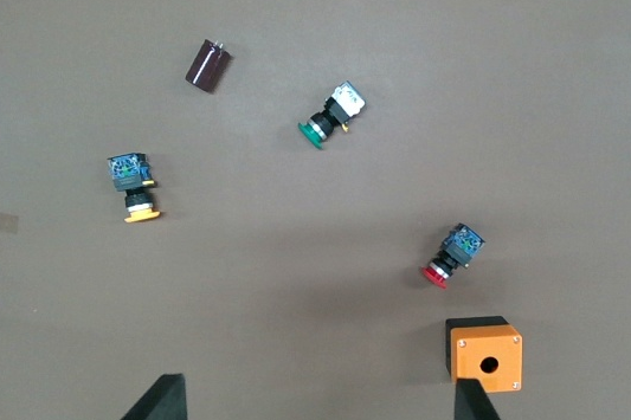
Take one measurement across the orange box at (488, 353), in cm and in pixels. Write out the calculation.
True size ≈ 8.7 cm
Edge pixels: (446, 355), (521, 353)
Apparent size = √((521 − 446)² + (355 − 353)²) = 75 px
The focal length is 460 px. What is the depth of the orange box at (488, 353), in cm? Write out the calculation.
Distance from the camera = focal length × true size / apparent size = 460 × 8.7 / 75 = 53.4 cm
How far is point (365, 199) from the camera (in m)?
0.561
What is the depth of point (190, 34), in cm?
52.5
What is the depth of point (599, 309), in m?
0.590
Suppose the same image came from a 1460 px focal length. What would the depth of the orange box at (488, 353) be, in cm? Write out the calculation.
Distance from the camera = focal length × true size / apparent size = 1460 × 8.7 / 75 = 169.4 cm
